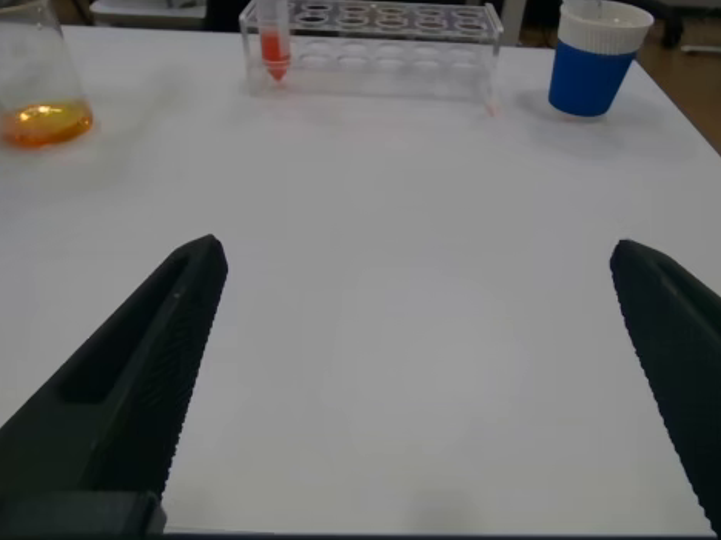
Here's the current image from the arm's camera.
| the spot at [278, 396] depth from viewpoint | 10.1 in |
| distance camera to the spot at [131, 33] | 24.7 in |
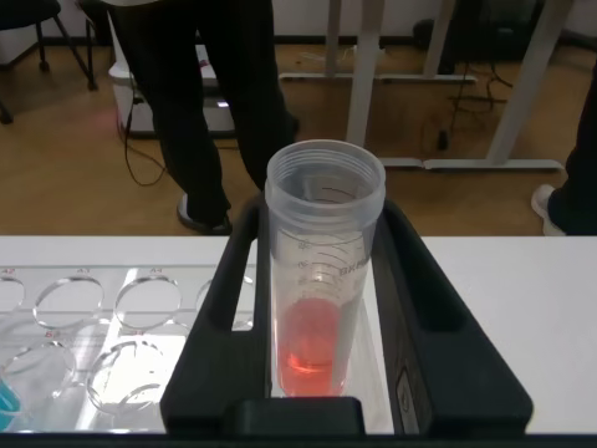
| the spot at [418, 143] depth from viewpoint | 73.0 in |
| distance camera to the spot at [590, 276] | 11.4 in |
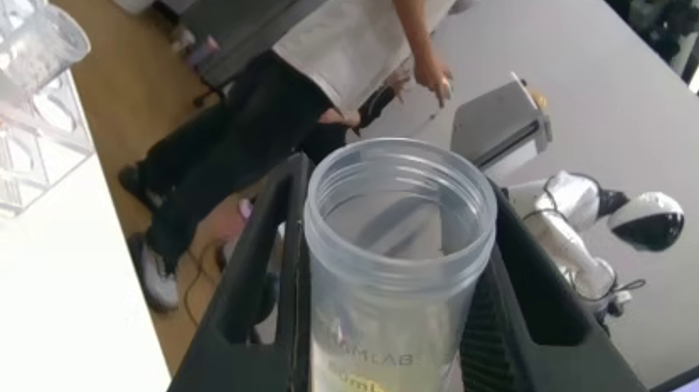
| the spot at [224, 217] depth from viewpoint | 94.5 in |
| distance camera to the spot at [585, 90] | 122.4 in |
